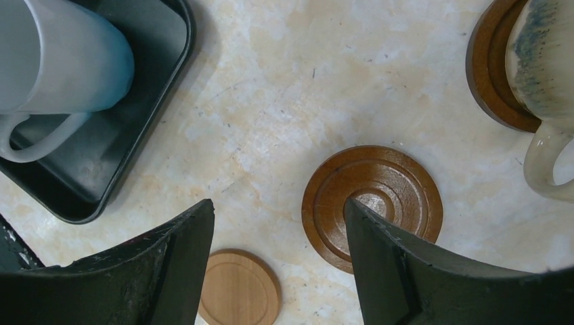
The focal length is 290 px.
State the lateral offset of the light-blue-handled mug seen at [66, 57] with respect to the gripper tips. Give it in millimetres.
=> It comes to 141 mm left.
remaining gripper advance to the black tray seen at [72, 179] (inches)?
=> 4 in forward.
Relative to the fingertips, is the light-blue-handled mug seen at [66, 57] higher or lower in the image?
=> The light-blue-handled mug seen at [66, 57] is higher in the image.
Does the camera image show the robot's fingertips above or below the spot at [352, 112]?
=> In the camera image, the robot's fingertips are below the spot at [352, 112].
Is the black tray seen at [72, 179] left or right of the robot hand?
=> Left!
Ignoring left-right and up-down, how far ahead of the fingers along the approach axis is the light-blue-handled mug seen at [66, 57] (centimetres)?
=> Something like 10 cm.
